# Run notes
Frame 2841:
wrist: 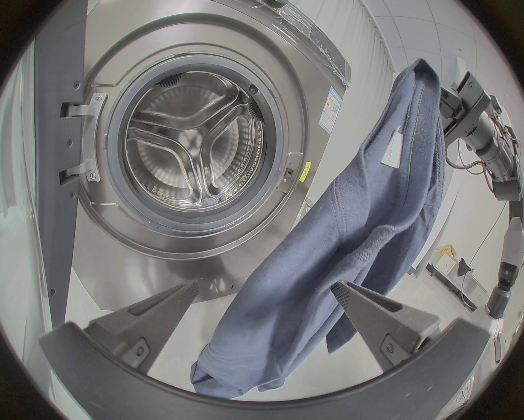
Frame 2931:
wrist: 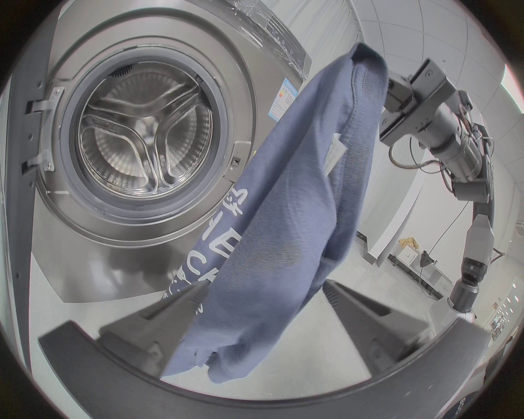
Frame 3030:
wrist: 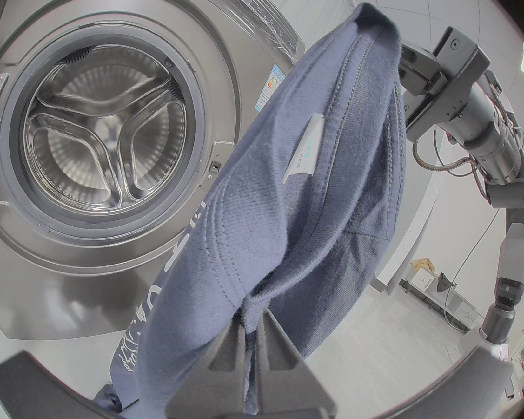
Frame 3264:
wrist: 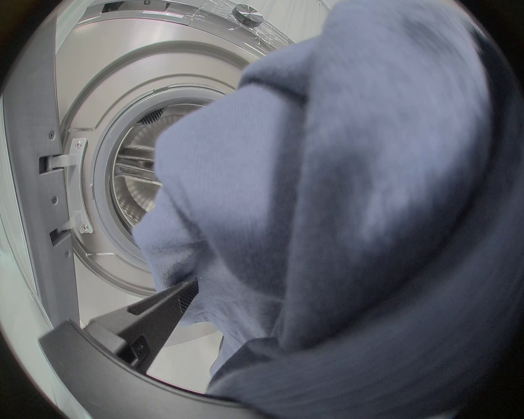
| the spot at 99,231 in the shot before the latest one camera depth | 18.7 centimeters |
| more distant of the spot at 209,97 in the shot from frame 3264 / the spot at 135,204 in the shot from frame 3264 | the spot at 135,204 in the shot from frame 3264 |
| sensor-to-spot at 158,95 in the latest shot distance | 12.6 centimeters |
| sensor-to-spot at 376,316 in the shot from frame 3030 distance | 87.5 centimeters |
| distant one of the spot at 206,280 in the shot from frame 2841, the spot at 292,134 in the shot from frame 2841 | the spot at 206,280 in the shot from frame 2841 |
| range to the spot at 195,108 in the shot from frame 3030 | 22.4 centimeters |
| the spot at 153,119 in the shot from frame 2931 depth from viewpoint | 33.9 centimeters |
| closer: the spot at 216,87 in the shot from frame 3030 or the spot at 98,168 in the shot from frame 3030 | the spot at 216,87 in the shot from frame 3030 |
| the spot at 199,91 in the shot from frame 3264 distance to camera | 15.5 centimeters |
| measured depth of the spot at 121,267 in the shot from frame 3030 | 23.0 centimeters |
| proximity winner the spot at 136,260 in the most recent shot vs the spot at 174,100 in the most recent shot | the spot at 174,100 in the most recent shot |
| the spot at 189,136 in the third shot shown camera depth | 25.8 centimeters |
